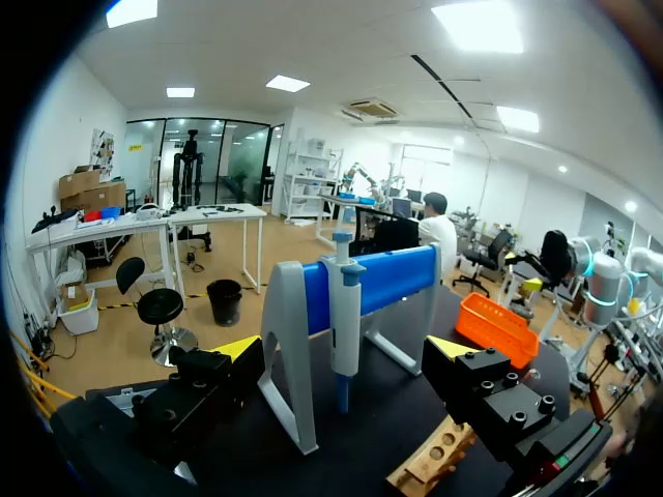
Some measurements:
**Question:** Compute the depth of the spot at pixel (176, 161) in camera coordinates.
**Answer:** approximately 77.4 inches

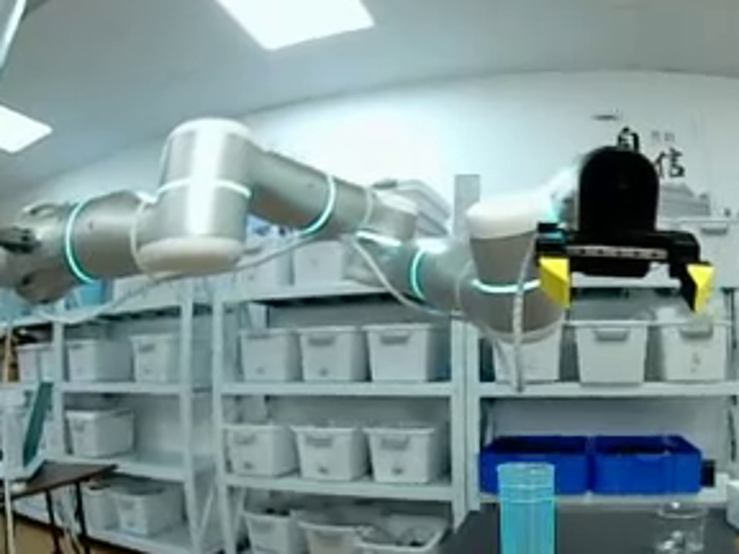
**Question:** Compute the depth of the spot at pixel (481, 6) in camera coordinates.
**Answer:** approximately 90.0 inches

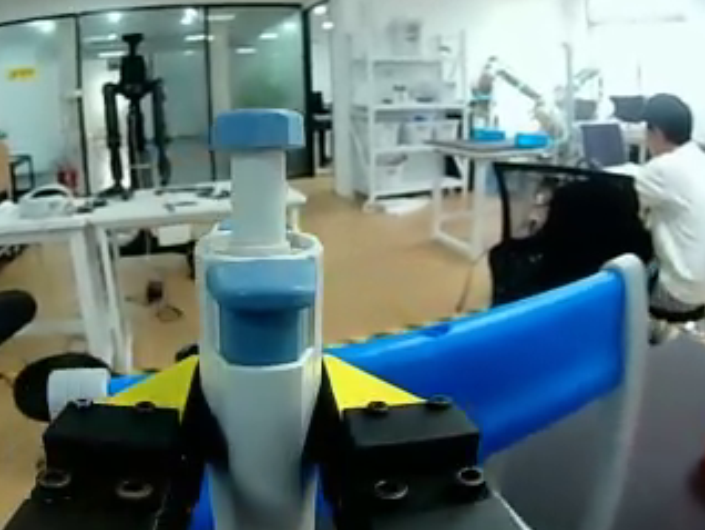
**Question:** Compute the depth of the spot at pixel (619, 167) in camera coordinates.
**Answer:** approximately 78.7 inches

